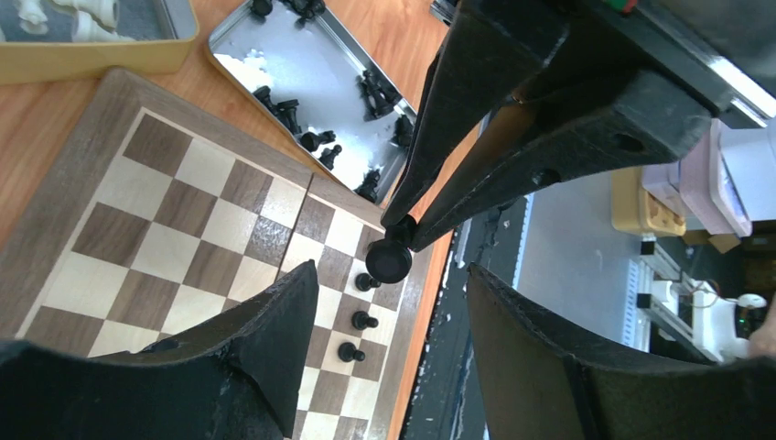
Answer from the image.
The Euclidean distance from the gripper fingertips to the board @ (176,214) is one hundred seventy-three millimetres.
